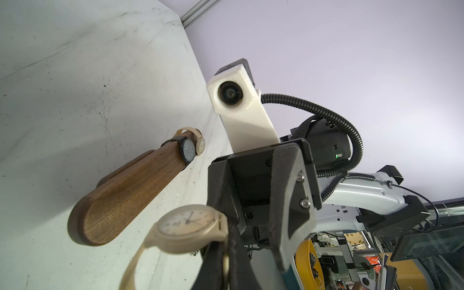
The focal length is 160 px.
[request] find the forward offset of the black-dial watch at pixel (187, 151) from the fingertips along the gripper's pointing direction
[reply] The black-dial watch at pixel (187, 151): 19.2 cm.
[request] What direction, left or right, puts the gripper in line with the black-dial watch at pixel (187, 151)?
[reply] From what I can see, left.
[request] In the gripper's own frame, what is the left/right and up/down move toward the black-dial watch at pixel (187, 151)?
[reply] It's 7.3 cm to the left and 5.6 cm down in the gripper's frame.
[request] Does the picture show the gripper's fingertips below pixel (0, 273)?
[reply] No.
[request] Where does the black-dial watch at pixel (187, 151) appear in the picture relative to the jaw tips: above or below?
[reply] In the picture, the black-dial watch at pixel (187, 151) is above the jaw tips.
